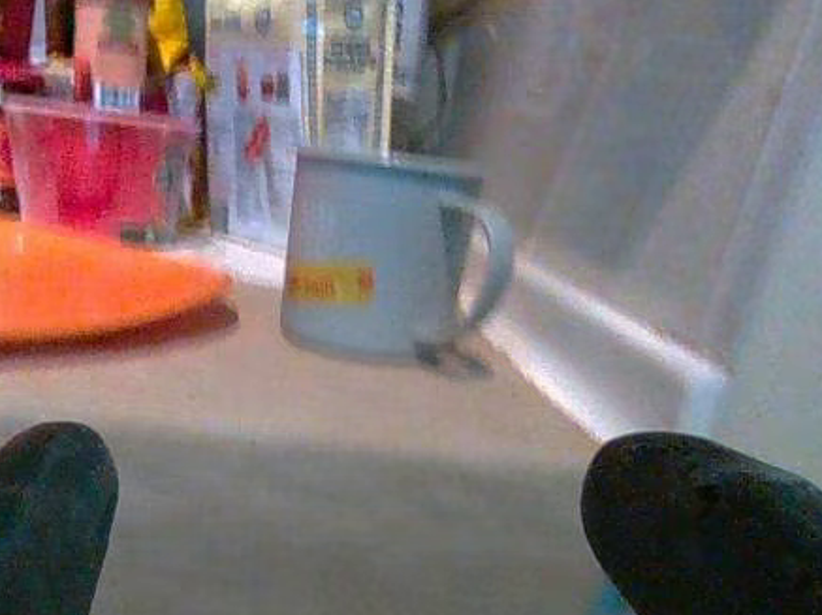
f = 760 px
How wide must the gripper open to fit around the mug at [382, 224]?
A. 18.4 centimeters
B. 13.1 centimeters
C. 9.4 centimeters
C
